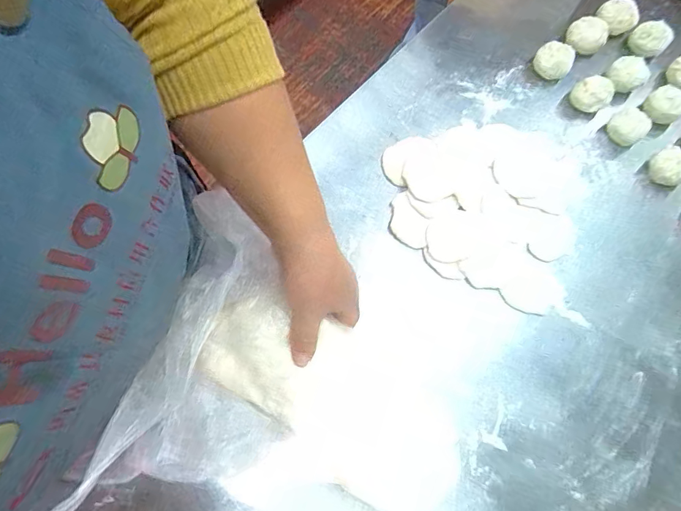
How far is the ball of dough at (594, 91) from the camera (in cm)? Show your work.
Opposite edges: (569, 93), (614, 93)
Physical span ~ 5.0 cm
Apparent span = 614 - 569 = 45 px
Focal length ~ 440 px
Depth = focal length * physical span / apparent span = 440 * 5.0 / 45 = 48.9 cm
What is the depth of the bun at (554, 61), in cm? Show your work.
Opposite edges: (532, 60), (574, 60)
Physical span ~ 4.7 cm
Apparent span = 574 - 532 = 42 px
Depth = focal length * physical span / apparent span = 440 * 4.7 / 42 = 49.2 cm
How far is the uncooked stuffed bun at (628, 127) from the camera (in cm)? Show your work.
Opposite edges: (643, 112), (613, 142)
Physical span ~ 4.6 cm
Apparent span = sqrt((643 - 613)**2 + (142 - 112)**2) = 42 px
Depth = focal length * physical span / apparent span = 440 * 4.6 / 42 = 48.2 cm
